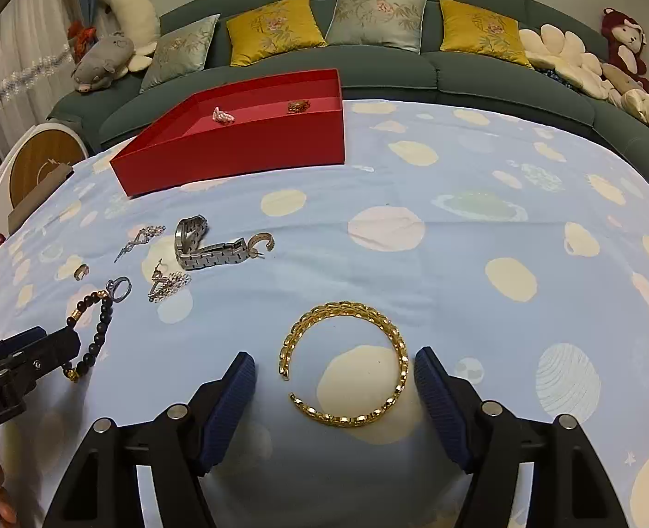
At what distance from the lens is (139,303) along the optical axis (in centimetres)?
15.7

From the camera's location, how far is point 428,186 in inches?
8.09

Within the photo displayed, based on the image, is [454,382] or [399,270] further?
[399,270]

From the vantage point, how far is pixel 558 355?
0.341 feet

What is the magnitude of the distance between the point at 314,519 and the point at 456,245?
0.536 feet

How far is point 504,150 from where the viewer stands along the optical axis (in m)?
0.249

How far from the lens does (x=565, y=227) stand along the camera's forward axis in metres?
0.164

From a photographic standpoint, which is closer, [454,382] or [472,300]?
[454,382]

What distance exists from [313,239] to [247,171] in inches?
4.54

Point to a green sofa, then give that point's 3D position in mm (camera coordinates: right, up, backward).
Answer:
(379, 77), at (163, 582, -736)

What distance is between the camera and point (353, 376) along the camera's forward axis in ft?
0.383

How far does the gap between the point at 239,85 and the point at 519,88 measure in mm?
891

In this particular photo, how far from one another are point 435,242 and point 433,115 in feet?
0.808

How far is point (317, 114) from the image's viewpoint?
0.202 m

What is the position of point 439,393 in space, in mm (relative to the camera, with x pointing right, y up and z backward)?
(39, -44, -85)

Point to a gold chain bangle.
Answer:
(343,364)

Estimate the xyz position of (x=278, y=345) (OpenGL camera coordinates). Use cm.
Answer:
(-2.2, -3.9, -13.1)

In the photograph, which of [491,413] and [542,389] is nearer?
[491,413]

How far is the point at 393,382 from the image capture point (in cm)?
11.2
